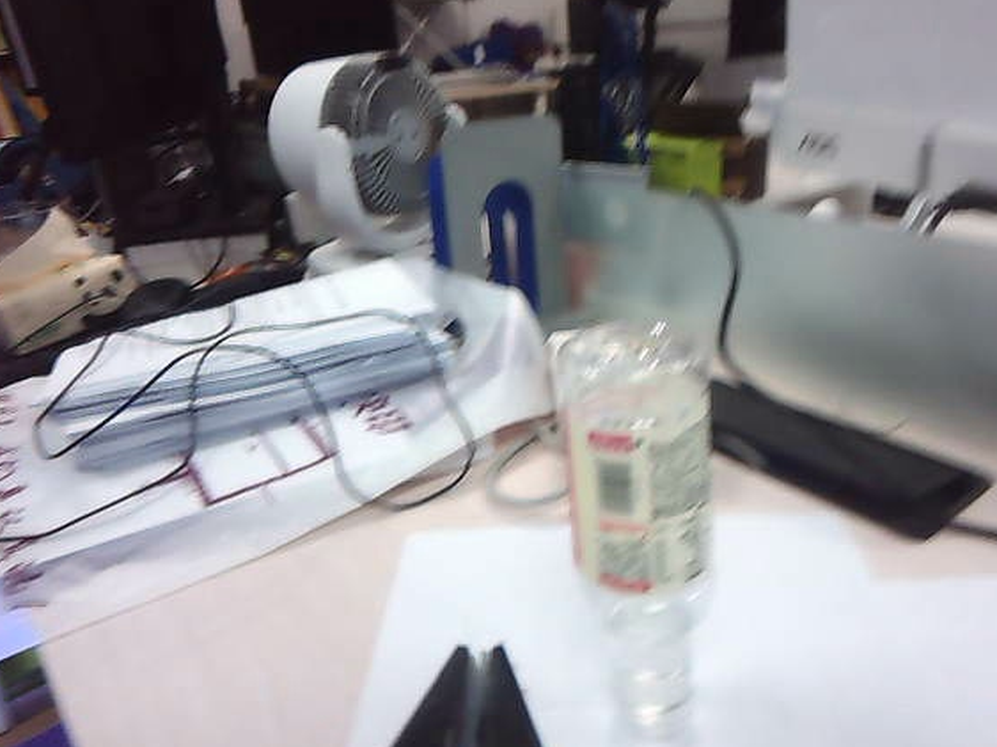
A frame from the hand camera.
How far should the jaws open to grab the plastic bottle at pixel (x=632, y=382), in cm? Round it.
6 cm.
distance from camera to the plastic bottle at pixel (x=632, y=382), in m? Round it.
0.32 m.
